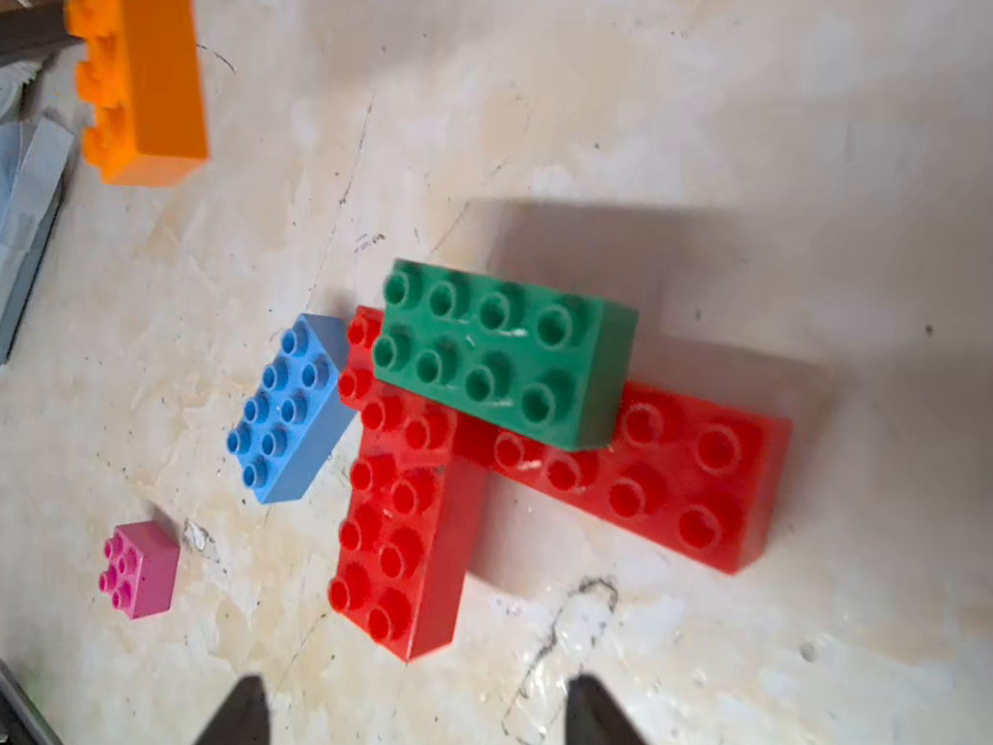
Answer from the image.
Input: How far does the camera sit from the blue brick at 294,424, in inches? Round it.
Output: 9 in
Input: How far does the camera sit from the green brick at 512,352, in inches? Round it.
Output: 6 in
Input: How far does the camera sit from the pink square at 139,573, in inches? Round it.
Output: 12 in
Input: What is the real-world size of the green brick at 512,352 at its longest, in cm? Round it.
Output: 6 cm
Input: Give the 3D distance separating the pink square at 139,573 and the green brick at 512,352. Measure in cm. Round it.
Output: 24 cm
